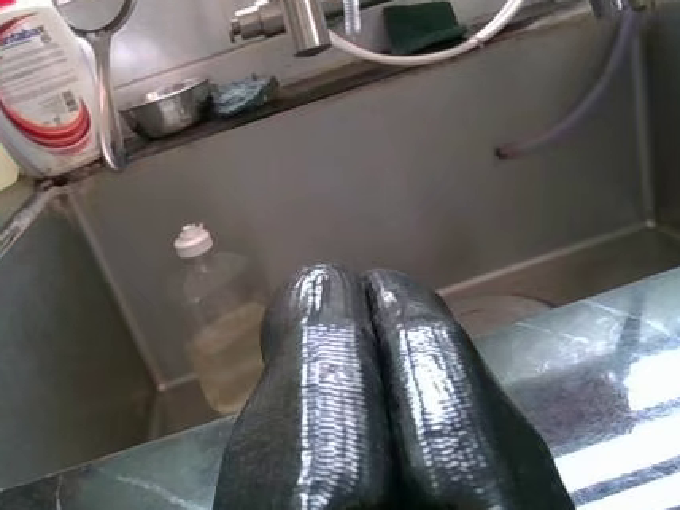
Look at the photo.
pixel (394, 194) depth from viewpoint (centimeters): 58.9
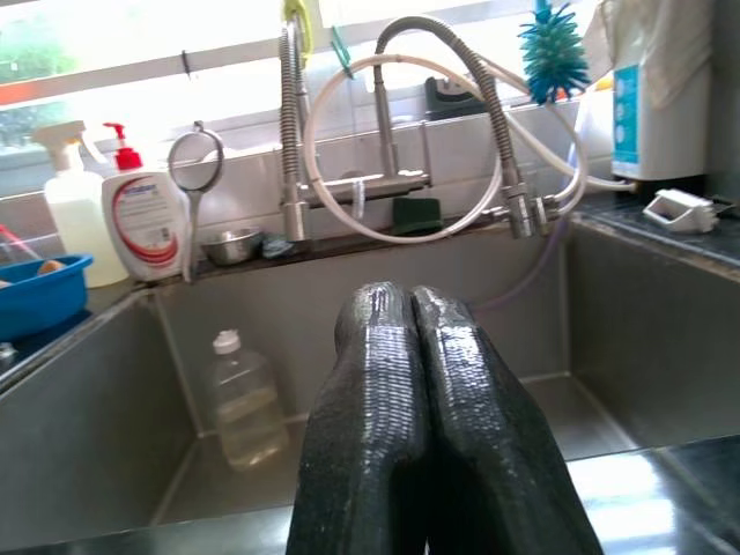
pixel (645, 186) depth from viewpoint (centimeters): 50.2
